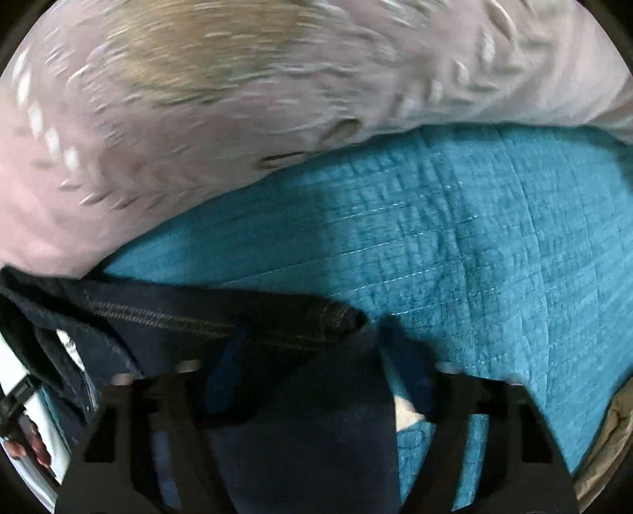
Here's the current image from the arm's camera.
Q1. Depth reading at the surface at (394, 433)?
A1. 91 mm

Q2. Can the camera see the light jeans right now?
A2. no

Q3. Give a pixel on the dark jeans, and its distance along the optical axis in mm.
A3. (158, 327), 114 mm

